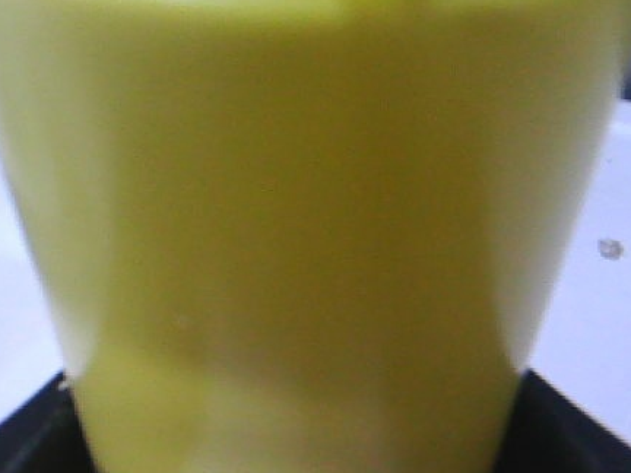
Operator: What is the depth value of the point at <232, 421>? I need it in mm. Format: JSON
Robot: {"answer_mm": 76}
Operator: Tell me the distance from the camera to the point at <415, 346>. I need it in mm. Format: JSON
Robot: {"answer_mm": 79}
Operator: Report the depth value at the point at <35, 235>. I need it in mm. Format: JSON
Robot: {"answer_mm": 81}
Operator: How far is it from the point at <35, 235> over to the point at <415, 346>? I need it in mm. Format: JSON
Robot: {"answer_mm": 44}
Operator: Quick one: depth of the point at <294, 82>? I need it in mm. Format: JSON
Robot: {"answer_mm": 64}
